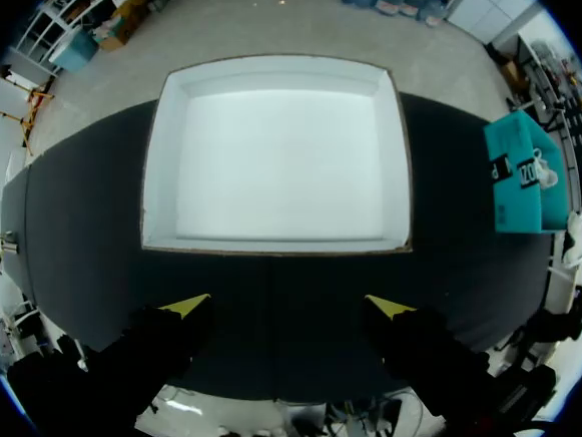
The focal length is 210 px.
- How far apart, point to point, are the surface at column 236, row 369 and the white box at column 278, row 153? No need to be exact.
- 43 cm
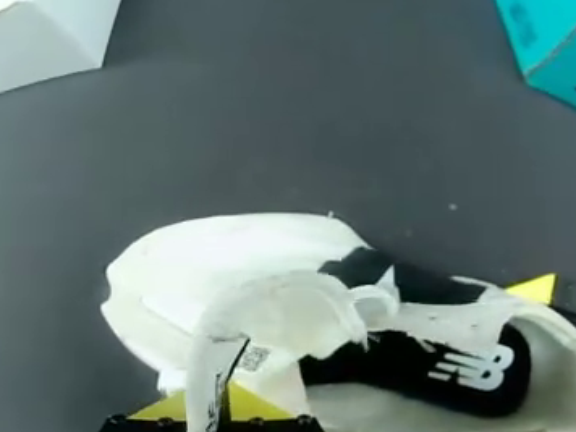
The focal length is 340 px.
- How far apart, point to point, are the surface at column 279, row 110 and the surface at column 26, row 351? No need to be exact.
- 28 cm
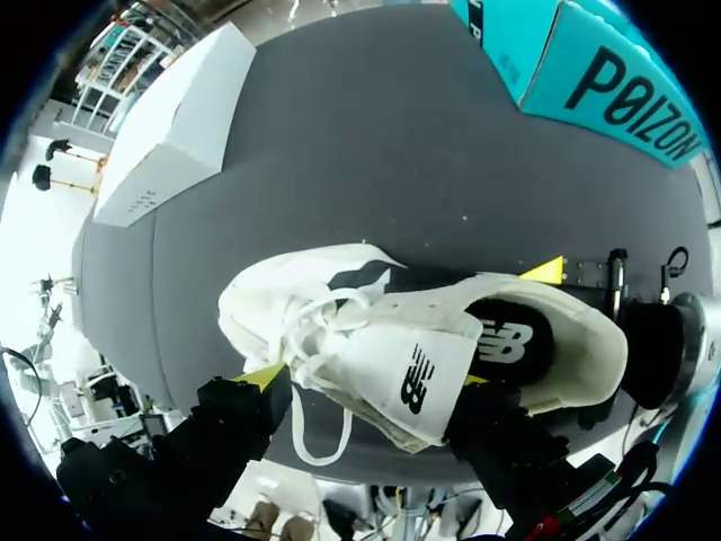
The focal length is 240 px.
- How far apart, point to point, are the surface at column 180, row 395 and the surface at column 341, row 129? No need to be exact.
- 45 cm
